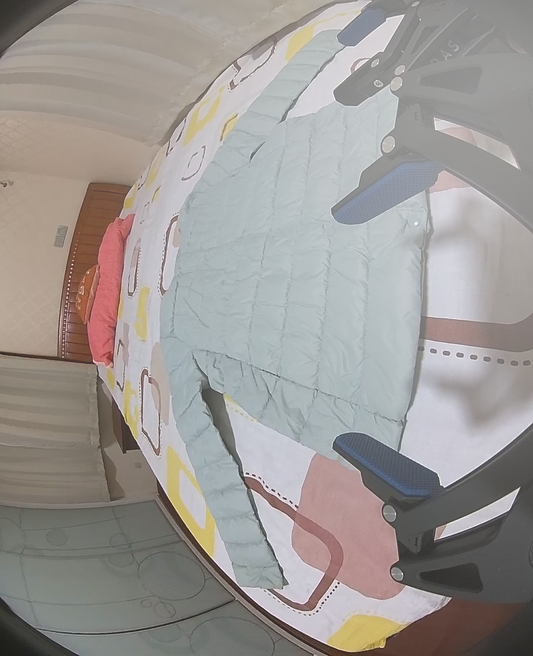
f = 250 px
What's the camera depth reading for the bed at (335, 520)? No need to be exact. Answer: 8 inches
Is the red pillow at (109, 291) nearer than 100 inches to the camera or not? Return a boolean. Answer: true
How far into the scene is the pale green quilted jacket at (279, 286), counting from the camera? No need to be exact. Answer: 11 inches
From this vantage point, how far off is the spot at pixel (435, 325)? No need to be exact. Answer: 6 inches
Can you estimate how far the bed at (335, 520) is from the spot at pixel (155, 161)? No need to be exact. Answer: 64 inches
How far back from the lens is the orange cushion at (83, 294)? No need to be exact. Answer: 48 inches
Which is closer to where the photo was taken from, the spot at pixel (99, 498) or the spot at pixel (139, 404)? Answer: the spot at pixel (139, 404)
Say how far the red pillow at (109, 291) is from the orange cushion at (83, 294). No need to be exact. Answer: 9 inches
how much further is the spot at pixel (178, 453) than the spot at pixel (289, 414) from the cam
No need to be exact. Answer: 9 inches
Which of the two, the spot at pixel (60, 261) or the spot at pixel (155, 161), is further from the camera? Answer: the spot at pixel (60, 261)
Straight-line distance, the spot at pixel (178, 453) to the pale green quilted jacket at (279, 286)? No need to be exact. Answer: 18 inches
